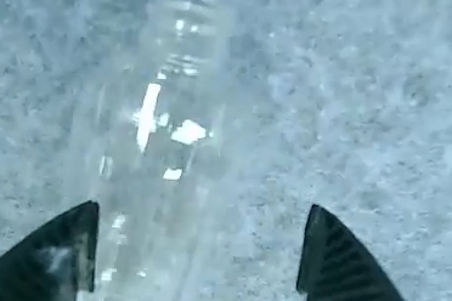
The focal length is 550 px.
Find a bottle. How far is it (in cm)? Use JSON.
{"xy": [145, 157], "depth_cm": 15.7}
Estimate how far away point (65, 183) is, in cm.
16.5
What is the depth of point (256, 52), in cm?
13.6
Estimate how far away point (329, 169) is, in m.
0.151
